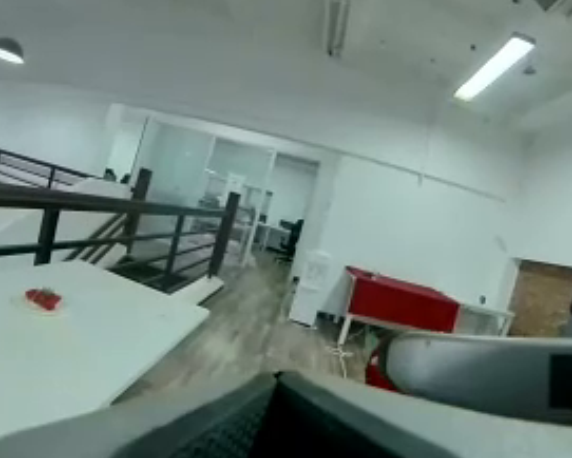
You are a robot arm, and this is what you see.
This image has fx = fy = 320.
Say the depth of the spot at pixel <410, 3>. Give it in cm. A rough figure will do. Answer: 256cm
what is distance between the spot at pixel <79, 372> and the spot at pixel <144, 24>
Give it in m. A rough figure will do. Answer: 4.90m
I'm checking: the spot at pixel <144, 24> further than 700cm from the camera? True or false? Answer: false
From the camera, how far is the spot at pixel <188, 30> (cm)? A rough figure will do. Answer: 384cm
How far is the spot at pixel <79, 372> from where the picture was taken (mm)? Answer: 519mm
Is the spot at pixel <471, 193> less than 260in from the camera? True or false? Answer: true
